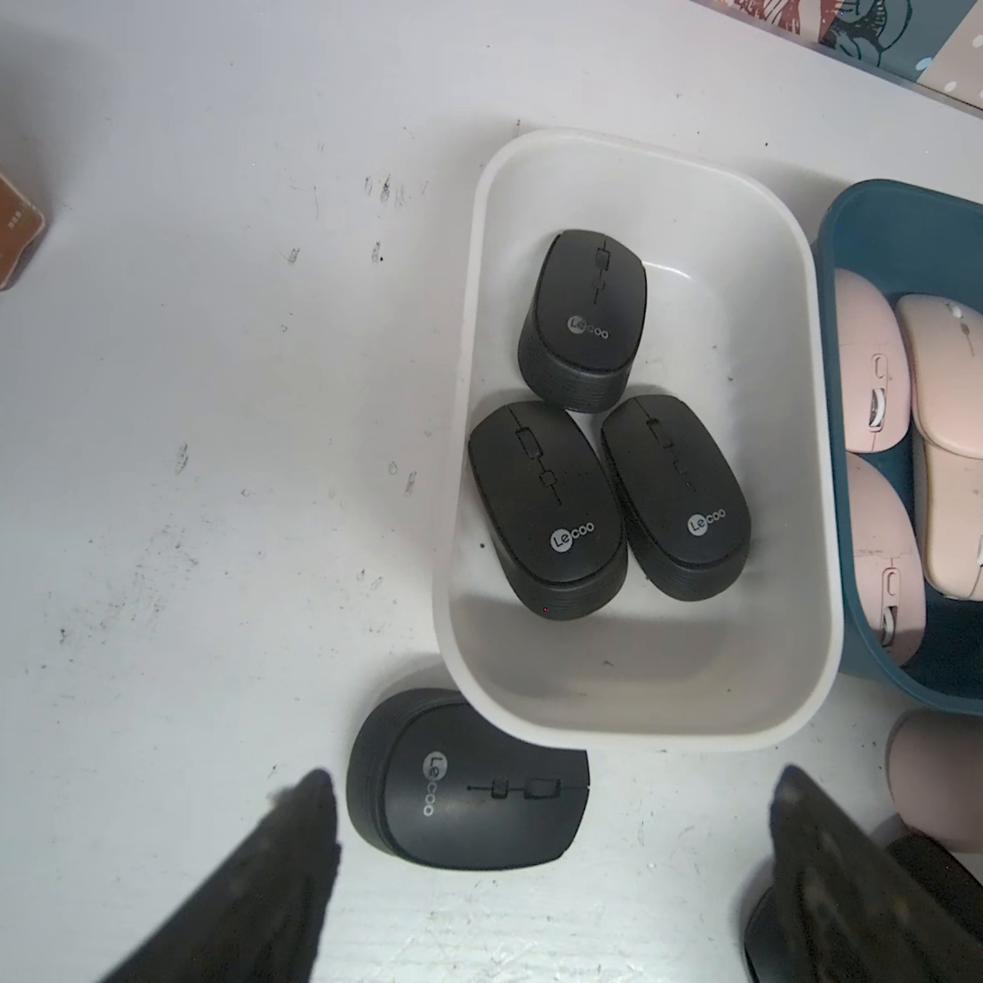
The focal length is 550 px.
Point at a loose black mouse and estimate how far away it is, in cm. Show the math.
Position in the image: (464, 788)
Opposite edges: (357, 742), (572, 842)
Apparent size = √((572 − 357)² + (842 − 742)²) = 237 px
Real size ≈ 9.5 cm
Distance from the camera = focal length × real size / apparent size = 550 × 9.5 / 237 = 22.0 cm
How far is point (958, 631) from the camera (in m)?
0.30
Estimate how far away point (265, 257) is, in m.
0.28
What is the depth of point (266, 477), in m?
0.25
